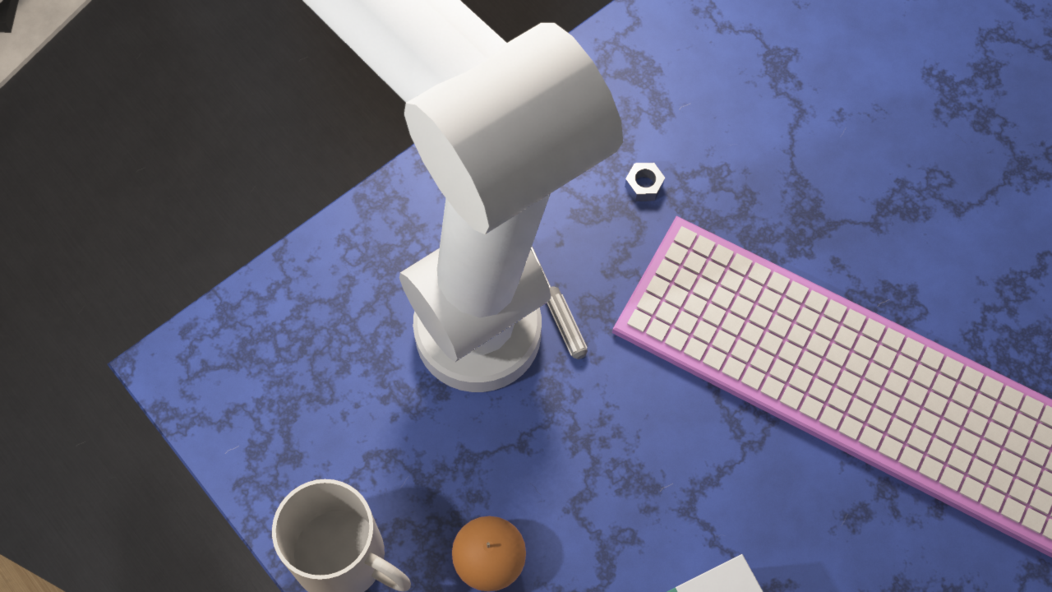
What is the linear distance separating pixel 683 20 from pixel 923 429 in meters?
0.473

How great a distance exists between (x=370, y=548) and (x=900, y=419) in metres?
0.479

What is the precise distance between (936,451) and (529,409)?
0.358 m

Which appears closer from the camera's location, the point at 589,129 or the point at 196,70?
the point at 589,129

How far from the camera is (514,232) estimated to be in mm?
878

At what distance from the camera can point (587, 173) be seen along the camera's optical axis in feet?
4.257

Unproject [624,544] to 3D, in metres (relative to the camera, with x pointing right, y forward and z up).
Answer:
(0.085, 1.161, -0.214)

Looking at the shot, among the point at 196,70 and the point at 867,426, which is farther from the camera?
the point at 196,70

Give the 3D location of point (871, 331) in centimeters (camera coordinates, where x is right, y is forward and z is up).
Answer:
(31.2, 121.9, -3.2)

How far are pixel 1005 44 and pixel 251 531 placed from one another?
87.2 centimetres

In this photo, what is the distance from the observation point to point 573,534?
1.164m

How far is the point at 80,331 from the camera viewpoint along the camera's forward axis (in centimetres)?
206.2

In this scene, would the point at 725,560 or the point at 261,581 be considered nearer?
the point at 725,560

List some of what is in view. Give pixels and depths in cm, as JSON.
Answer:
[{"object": "screwdriver", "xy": [565, 321], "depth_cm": 122.3}, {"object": "mug", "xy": [332, 540], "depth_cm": 115.7}]

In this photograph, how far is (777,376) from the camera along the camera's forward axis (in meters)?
1.202

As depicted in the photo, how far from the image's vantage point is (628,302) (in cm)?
123.3

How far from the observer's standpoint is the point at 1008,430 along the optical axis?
3.888 feet

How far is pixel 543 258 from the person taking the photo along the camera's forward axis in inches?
49.72
